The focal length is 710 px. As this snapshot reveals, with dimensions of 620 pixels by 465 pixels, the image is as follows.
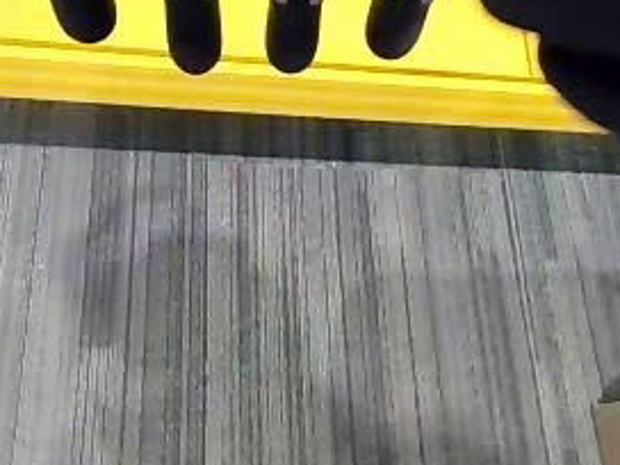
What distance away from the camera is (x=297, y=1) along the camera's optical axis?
0.527ft

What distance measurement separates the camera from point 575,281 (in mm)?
672

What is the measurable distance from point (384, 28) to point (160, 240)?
0.456 metres

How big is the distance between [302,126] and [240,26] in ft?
0.726

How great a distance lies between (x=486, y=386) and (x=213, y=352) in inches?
9.41

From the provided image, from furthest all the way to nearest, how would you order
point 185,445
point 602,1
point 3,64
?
1. point 185,445
2. point 3,64
3. point 602,1

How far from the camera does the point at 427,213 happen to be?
2.163ft

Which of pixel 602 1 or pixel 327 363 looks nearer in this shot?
pixel 602 1

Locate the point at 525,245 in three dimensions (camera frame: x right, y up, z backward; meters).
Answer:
(0.198, -0.009, -0.672)

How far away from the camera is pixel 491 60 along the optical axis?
49.0cm

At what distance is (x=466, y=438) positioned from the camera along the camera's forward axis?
61.8 centimetres

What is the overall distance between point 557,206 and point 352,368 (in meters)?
0.255

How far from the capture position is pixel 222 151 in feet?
2.069

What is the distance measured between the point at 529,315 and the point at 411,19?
53.4cm

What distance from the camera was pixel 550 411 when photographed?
0.635m

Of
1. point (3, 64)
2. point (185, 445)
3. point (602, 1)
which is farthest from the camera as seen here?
point (185, 445)

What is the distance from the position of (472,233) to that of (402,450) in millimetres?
204

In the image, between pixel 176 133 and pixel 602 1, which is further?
pixel 176 133

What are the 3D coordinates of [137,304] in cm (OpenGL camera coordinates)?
(-14.6, -5.9, -58.5)

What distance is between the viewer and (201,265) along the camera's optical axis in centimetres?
60.3

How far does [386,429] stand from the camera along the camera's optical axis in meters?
0.608

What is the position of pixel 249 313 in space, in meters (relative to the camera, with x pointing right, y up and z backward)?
(-0.053, -0.068, -0.604)

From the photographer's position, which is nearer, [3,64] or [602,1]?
[602,1]
